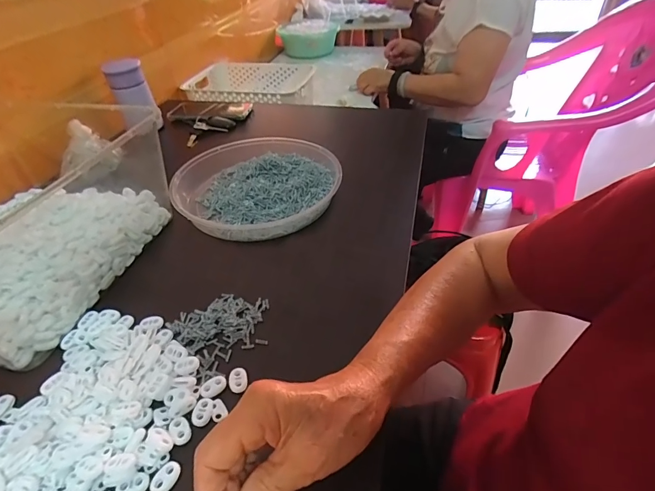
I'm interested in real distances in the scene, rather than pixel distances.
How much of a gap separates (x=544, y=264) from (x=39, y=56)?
2.572 ft

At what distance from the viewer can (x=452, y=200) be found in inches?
49.41

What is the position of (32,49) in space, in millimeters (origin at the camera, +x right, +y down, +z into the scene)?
(-472, -314, 610)

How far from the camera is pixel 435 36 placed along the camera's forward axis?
108.2 cm

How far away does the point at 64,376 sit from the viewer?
1.088 feet

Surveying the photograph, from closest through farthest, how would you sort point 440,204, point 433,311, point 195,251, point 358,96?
point 433,311 < point 195,251 < point 358,96 < point 440,204

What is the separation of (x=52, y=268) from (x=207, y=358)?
0.199m

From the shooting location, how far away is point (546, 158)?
1.272m

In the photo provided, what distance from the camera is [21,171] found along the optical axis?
0.593m

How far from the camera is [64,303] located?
38.3 cm

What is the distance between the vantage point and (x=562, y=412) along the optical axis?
0.830ft

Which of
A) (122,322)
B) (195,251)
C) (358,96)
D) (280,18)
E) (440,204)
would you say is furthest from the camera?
(280,18)

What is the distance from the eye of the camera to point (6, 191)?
0.572m

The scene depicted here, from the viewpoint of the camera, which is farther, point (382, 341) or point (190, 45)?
point (190, 45)

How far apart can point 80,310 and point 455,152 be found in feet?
3.410

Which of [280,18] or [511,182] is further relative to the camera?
[280,18]

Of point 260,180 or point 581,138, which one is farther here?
point 581,138

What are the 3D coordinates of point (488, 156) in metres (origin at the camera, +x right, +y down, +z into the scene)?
(0.475, -0.262, 1.124)

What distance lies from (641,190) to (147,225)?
1.605 ft

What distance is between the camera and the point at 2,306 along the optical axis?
386mm

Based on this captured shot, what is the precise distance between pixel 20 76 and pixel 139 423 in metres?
0.584

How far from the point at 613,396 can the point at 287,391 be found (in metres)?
0.188

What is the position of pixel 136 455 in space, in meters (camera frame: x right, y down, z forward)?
(-0.142, 0.156, 0.285)
